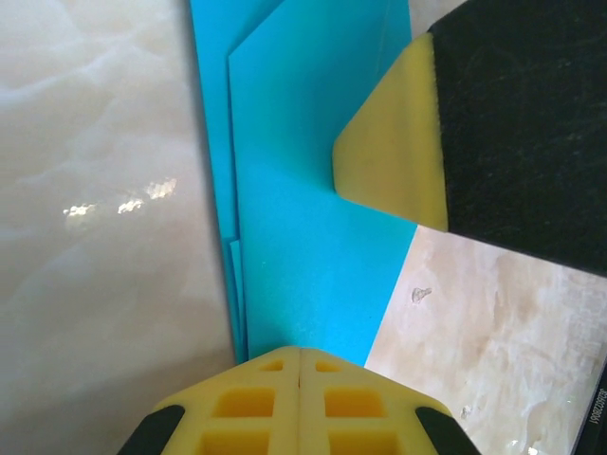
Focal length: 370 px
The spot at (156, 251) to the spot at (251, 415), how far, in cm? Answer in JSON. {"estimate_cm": 3.9}
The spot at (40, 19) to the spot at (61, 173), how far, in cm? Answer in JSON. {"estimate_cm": 2.8}
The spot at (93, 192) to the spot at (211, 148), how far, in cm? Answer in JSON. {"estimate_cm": 2.7}
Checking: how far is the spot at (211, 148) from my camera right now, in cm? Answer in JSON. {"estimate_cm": 8.6}
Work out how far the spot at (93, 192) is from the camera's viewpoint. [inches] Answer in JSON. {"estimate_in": 2.8}
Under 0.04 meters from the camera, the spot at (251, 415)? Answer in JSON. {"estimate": false}
